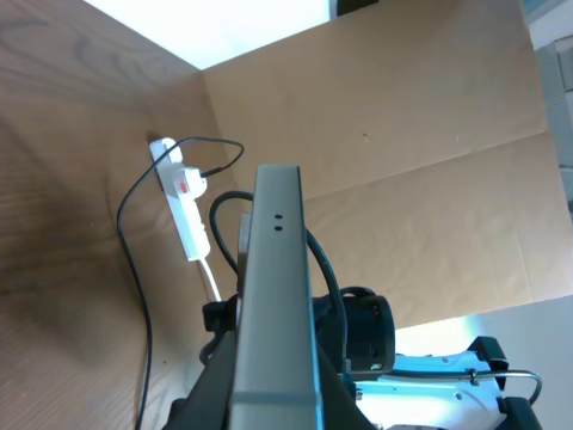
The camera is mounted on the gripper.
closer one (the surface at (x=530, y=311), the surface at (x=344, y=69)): The surface at (x=344, y=69)
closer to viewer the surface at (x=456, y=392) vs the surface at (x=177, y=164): The surface at (x=456, y=392)
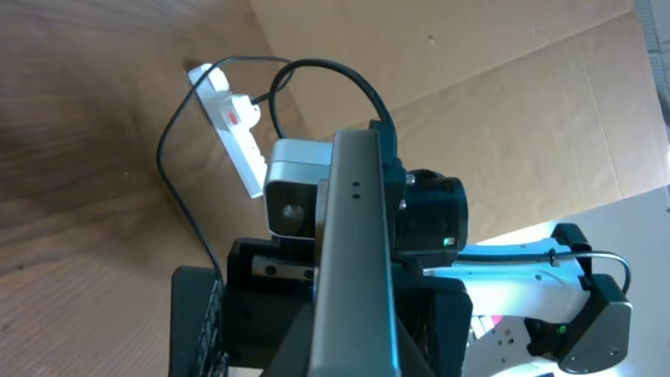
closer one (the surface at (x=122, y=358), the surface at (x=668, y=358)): The surface at (x=122, y=358)
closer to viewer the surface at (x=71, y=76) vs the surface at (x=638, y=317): The surface at (x=71, y=76)
